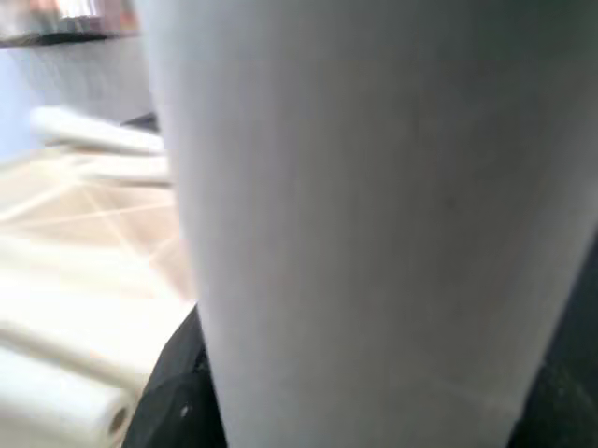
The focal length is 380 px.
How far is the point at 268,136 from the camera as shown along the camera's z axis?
0.145ft

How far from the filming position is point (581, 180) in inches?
1.92

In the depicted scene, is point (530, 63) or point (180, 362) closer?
point (530, 63)

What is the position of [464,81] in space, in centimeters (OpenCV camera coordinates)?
(1.8, -1.5, 4.0)

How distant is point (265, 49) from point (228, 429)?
59 millimetres

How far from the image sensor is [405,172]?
0.143 ft

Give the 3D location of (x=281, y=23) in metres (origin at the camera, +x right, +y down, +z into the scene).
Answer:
(-0.002, -0.020, 0.039)

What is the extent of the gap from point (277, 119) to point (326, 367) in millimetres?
36

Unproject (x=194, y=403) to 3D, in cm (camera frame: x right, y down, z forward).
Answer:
(-1.7, 3.0, 6.1)

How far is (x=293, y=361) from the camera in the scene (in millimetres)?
57

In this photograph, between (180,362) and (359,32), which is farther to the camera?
(180,362)

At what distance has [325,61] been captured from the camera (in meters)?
0.040

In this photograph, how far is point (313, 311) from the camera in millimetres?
52

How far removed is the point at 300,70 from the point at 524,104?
0.082 feet

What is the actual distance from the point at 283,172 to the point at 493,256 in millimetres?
29

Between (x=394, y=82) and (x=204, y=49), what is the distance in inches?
0.85

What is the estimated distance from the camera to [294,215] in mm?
47

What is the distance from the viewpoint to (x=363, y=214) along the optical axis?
0.046 meters

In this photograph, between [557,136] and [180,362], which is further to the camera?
[180,362]

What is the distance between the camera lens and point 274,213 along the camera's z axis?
0.048 meters

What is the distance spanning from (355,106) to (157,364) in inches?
2.26
